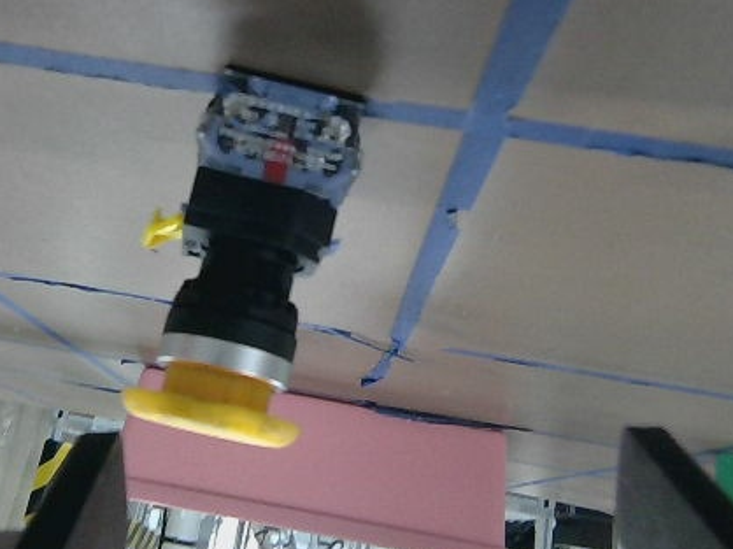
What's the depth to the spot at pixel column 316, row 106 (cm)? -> 18.4 centimeters
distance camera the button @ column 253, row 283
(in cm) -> 17.4 centimeters
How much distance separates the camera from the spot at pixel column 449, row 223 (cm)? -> 25.0 centimeters
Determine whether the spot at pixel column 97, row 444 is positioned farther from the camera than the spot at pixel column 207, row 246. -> Nope
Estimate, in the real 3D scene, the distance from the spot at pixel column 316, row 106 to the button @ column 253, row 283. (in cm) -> 4.3 centimeters
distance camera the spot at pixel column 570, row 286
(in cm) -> 29.2 centimeters
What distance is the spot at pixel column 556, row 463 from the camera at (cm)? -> 81.6 centimeters
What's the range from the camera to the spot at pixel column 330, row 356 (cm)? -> 48.7 centimeters
